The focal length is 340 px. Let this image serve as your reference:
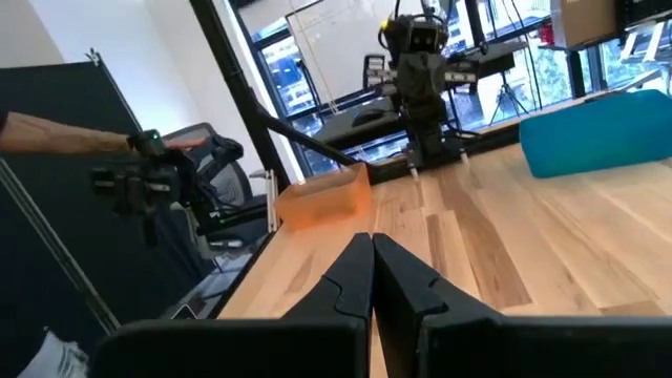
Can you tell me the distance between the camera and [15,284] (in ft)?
5.408

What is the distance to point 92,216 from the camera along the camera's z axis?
2.016 metres

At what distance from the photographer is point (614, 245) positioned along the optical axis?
13.40 inches

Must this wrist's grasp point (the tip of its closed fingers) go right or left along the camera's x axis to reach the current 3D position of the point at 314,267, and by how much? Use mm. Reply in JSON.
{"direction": "left", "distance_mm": 54}

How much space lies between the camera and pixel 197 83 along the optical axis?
318.5cm

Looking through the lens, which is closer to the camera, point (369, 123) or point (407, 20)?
point (407, 20)

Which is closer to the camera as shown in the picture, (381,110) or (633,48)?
(381,110)

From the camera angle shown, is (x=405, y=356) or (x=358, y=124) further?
(x=358, y=124)

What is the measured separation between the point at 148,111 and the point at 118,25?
655 mm

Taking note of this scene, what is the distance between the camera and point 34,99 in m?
1.844

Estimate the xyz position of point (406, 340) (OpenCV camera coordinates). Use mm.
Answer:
(13, 30, 68)

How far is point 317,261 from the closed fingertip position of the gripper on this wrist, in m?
0.438

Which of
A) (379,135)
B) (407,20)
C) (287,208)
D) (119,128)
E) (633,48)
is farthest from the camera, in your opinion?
(633,48)

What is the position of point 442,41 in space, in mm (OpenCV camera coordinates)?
(163, -241, 554)

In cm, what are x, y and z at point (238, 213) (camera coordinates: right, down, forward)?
(-27.5, 6.5, 90.1)

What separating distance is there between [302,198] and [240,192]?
163.2 centimetres

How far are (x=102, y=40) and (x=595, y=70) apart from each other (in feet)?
13.115

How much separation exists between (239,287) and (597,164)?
566 millimetres

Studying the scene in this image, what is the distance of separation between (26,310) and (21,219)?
450mm

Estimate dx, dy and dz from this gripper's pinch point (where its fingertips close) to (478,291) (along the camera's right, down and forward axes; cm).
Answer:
(13.0, 8.7, 24.2)

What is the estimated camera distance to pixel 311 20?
122.68 inches

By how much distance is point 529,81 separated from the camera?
3049mm

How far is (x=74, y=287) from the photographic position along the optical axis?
186.5 centimetres

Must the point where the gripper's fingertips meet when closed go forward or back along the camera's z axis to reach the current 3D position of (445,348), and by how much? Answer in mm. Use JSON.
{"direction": "back", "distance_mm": 60}

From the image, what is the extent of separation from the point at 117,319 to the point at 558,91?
382.9cm

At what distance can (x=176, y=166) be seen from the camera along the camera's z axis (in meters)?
0.829

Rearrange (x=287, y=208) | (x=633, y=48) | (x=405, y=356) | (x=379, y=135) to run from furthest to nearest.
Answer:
1. (x=633, y=48)
2. (x=379, y=135)
3. (x=287, y=208)
4. (x=405, y=356)
